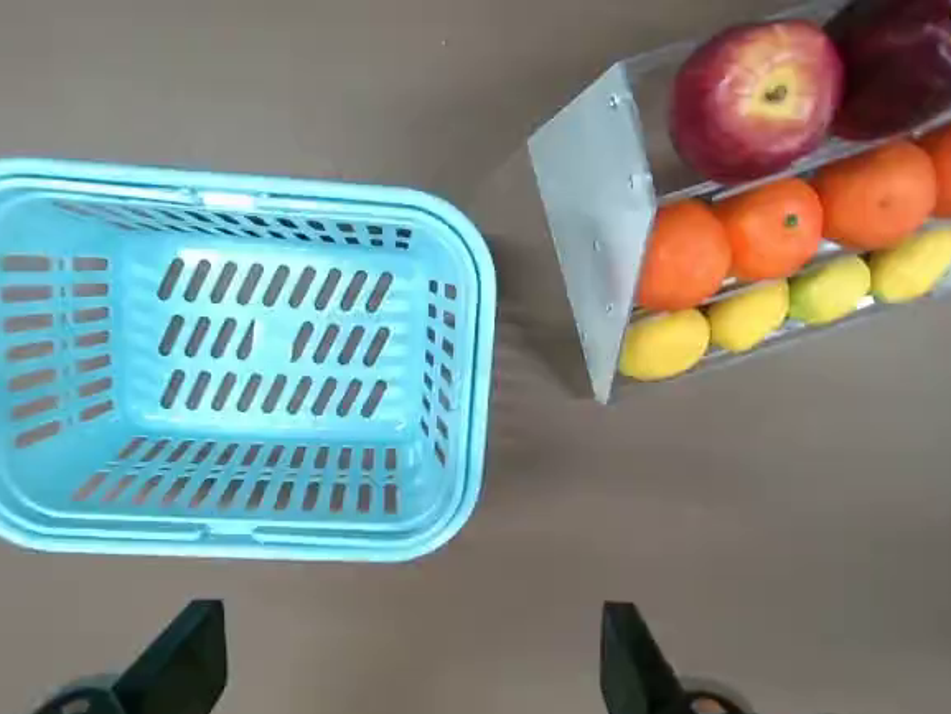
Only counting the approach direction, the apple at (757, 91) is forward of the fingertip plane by 17.6 cm.
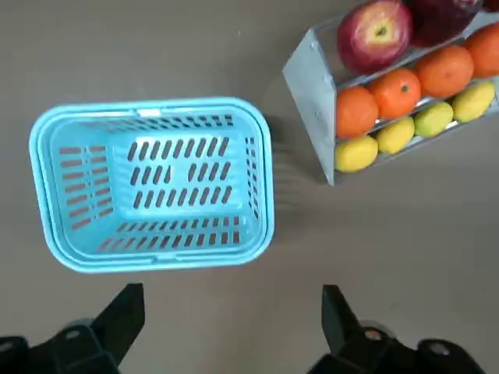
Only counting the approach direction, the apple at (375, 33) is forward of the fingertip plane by 19.4 cm.
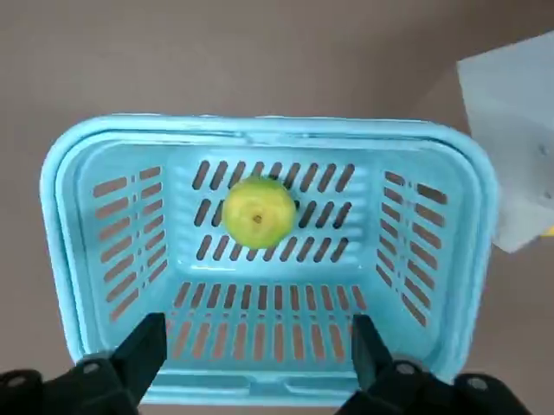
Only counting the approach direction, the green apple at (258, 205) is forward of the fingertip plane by 20.6 cm.
